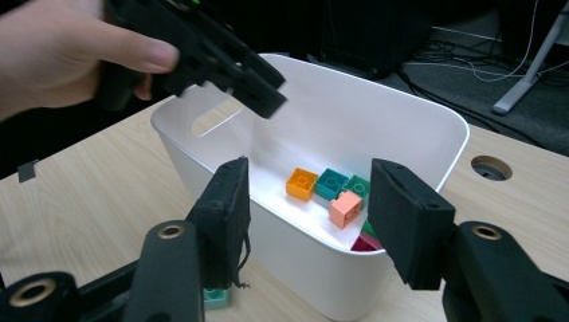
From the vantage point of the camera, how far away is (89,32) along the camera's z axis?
162mm

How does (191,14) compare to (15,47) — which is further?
(191,14)

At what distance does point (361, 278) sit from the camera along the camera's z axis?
18.9 centimetres

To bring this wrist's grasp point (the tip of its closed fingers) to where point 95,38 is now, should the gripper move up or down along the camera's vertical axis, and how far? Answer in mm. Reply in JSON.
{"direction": "up", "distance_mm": 75}

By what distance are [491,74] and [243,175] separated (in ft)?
7.270

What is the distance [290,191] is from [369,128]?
0.408ft

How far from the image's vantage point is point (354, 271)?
0.182m

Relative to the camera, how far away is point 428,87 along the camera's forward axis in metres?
1.732

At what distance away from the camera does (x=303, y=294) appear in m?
0.266

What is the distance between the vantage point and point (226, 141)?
0.385 m

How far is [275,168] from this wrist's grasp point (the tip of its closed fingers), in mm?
308

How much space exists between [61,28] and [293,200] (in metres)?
0.284

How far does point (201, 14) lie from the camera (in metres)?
0.221

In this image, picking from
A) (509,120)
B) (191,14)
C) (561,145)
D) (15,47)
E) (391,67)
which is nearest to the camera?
(15,47)

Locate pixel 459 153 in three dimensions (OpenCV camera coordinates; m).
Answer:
(0.130, -0.005, 0.215)

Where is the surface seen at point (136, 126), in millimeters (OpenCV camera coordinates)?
(-269, -61, 529)

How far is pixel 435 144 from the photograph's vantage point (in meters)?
0.279

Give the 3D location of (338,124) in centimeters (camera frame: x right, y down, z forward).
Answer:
(6.8, -4.5, 35.9)

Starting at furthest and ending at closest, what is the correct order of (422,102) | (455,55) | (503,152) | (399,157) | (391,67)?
1. (455,55)
2. (391,67)
3. (503,152)
4. (399,157)
5. (422,102)

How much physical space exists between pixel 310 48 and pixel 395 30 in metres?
0.517

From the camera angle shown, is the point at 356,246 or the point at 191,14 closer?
the point at 191,14

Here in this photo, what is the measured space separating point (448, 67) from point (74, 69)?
7.083 feet

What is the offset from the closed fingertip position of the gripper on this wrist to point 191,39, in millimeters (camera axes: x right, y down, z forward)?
(-65, -80, 63)

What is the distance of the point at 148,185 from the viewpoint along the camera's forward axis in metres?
0.420

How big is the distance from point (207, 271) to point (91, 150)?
51.4 centimetres

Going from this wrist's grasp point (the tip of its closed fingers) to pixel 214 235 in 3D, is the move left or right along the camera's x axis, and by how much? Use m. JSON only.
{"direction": "left", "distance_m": 0.026}

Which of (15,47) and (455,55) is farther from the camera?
(455,55)
